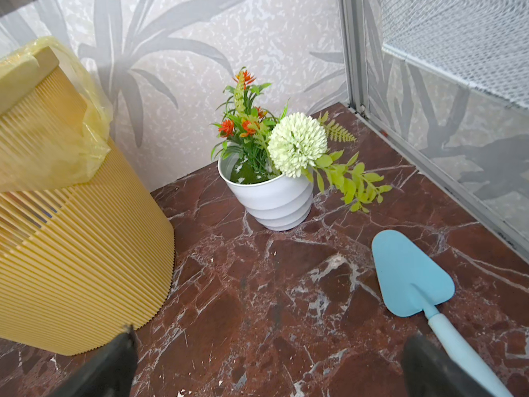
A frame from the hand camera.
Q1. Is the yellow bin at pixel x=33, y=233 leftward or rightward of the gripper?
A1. I'm going with left.

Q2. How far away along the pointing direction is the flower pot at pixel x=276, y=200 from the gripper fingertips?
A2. About 24.2 cm along the axis.

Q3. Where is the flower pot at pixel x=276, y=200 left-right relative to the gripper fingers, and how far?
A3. 1.8 cm to the right or so.

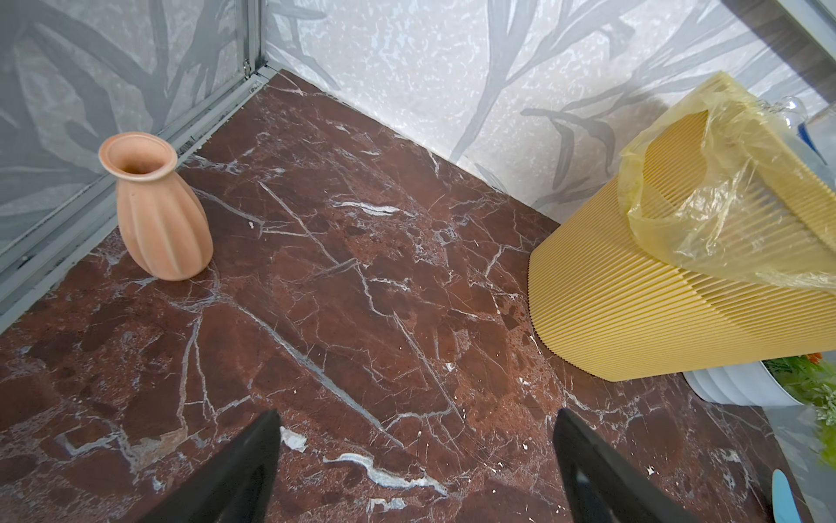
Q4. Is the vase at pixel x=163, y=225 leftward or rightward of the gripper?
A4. I'm going with left.

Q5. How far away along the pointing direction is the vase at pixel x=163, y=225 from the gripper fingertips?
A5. About 14.7 cm along the axis.

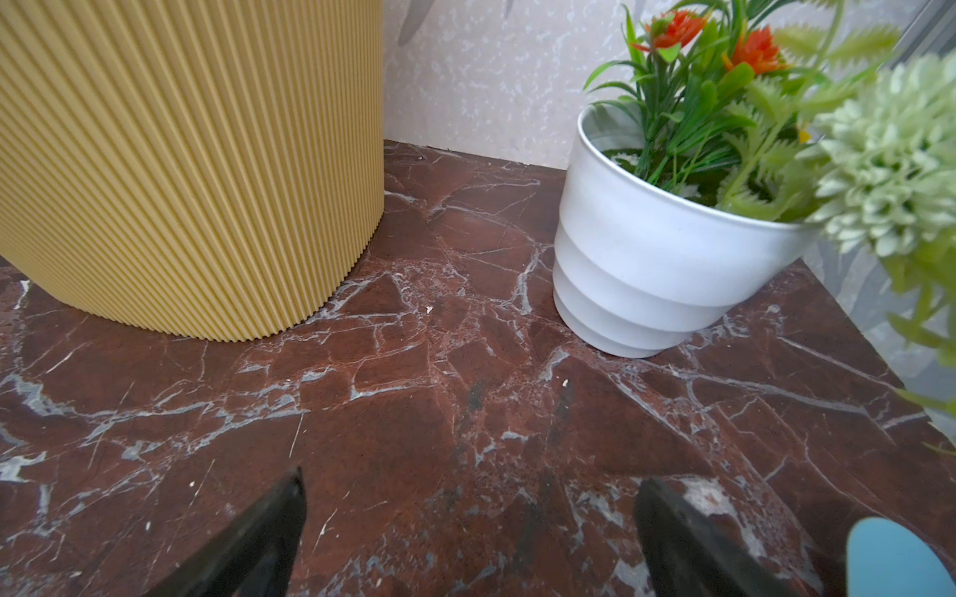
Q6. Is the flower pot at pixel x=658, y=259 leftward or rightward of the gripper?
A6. I'm going with right.

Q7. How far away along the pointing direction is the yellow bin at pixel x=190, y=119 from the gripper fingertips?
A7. About 7.4 cm along the axis.

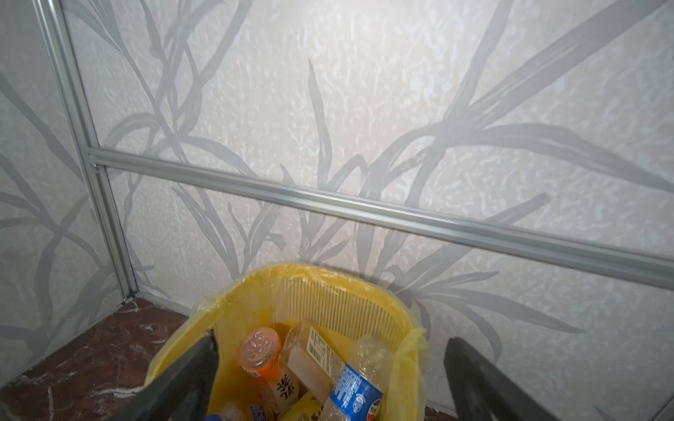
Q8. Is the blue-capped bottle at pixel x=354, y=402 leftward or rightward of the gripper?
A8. I'm going with right.

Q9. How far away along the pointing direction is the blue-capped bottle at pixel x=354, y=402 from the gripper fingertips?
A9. About 9.8 cm along the axis.

